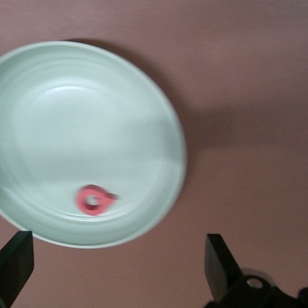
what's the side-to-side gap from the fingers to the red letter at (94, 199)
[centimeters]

Left: 3.4 centimeters

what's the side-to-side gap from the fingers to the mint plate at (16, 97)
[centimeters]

Left: 10.0 centimeters

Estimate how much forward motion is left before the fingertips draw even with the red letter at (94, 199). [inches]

~5.1 inches

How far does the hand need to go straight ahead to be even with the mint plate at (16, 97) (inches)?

~4.2 inches

